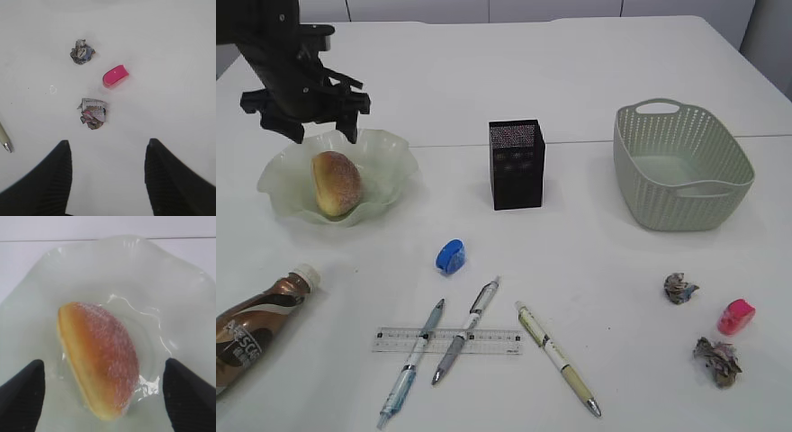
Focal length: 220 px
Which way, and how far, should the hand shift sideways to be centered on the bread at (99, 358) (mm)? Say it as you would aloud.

left three millimetres

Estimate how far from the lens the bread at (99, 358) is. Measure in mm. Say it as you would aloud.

one hundred forty-nine millimetres

